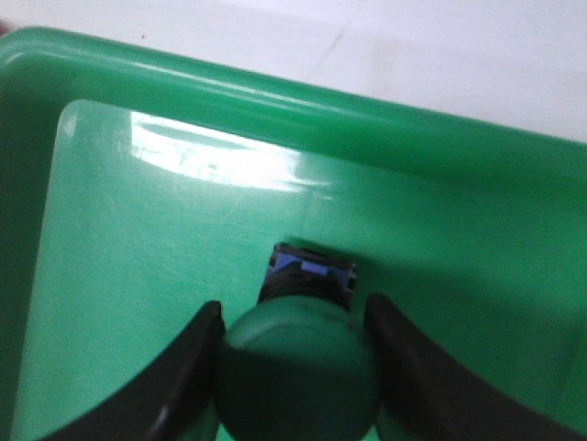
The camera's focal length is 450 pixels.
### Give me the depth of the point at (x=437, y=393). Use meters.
0.072 meters.

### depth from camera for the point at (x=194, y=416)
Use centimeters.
8.4 centimeters.

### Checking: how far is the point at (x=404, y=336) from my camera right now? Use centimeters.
9.1 centimeters.

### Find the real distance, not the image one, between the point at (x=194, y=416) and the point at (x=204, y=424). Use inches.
0.4 inches.

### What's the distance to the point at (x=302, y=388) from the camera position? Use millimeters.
93 millimeters.

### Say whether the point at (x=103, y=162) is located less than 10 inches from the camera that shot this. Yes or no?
Yes.

